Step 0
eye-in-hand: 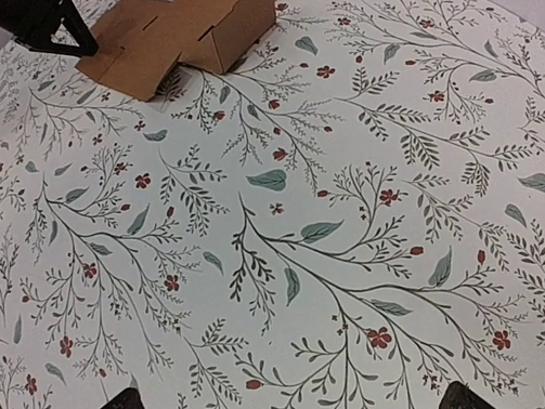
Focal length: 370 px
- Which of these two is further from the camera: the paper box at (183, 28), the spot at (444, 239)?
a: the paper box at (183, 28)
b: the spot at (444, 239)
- a: the paper box at (183, 28)
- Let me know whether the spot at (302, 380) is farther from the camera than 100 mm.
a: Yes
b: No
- a: Yes
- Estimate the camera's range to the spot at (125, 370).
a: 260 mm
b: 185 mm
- a: 260 mm
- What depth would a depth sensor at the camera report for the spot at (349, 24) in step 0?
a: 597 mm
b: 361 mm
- b: 361 mm
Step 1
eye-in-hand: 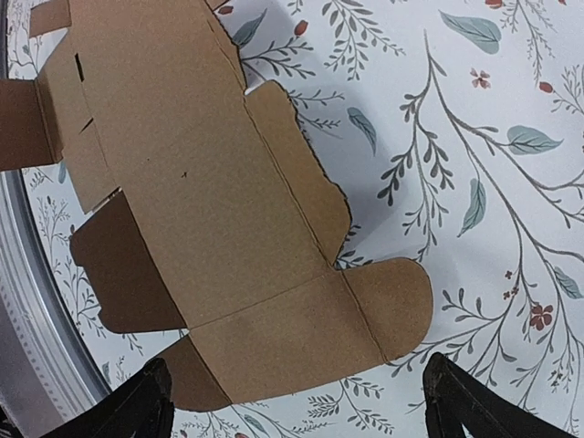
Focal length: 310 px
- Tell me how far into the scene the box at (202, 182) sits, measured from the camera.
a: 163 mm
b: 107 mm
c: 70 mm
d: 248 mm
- a: 163 mm
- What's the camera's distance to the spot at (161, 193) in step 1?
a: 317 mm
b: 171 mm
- b: 171 mm
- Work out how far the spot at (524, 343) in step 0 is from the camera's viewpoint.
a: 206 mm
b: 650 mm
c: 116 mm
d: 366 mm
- a: 206 mm
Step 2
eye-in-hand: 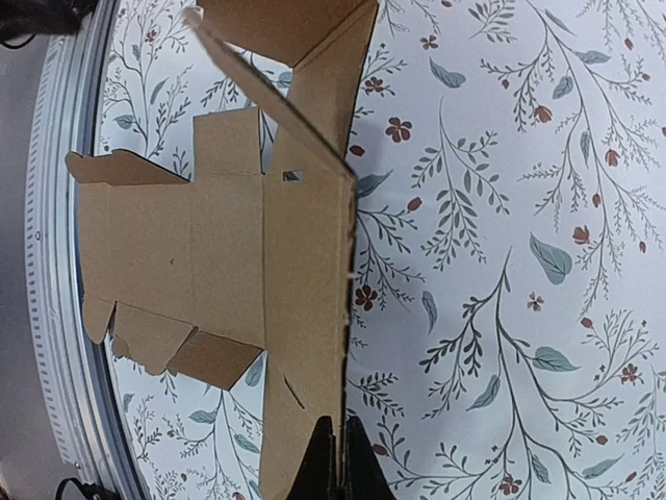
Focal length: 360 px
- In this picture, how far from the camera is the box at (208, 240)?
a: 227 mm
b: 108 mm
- a: 227 mm
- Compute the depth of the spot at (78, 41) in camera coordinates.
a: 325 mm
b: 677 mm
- a: 325 mm
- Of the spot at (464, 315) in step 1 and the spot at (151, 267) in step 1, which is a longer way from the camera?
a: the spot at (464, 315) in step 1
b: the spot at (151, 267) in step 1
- b: the spot at (151, 267) in step 1
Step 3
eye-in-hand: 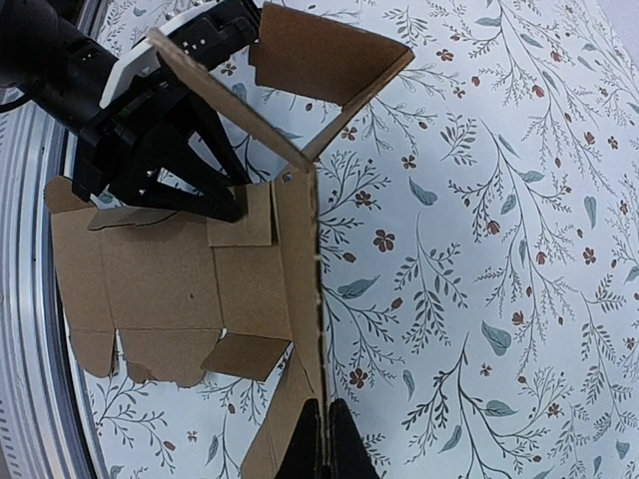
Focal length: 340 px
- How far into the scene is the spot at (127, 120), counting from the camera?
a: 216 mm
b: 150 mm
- b: 150 mm
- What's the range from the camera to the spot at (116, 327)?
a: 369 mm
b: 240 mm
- b: 240 mm
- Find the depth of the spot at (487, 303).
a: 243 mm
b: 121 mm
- a: 243 mm
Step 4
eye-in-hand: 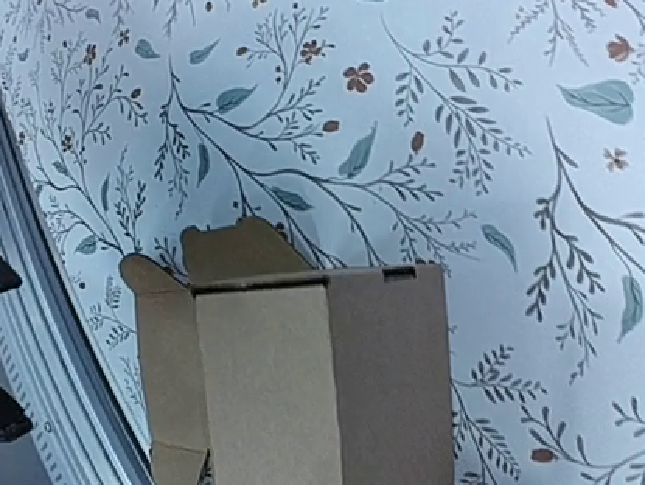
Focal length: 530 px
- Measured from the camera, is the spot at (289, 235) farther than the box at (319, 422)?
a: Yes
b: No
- a: Yes
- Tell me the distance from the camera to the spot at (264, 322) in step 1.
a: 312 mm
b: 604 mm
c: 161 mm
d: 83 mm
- c: 161 mm
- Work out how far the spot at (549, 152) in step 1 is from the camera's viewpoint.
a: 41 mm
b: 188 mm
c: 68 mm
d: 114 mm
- d: 114 mm
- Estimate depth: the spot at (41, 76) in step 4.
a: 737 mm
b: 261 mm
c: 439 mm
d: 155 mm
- c: 439 mm
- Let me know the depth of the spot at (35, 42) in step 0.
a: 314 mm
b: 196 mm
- a: 314 mm
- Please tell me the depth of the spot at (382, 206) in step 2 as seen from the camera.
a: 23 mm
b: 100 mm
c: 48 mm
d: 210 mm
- d: 210 mm
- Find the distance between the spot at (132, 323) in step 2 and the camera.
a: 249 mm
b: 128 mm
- a: 249 mm
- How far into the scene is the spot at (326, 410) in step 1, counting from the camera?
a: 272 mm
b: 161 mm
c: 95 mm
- b: 161 mm
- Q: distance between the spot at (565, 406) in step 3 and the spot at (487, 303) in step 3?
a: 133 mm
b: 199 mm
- a: 133 mm
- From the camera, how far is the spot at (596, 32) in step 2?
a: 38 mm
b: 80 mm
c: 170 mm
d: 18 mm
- c: 170 mm
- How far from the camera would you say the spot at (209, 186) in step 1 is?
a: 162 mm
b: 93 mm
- a: 162 mm
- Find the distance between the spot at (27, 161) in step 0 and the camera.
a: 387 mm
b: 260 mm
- a: 387 mm
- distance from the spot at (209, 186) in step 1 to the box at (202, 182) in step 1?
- 5 mm.
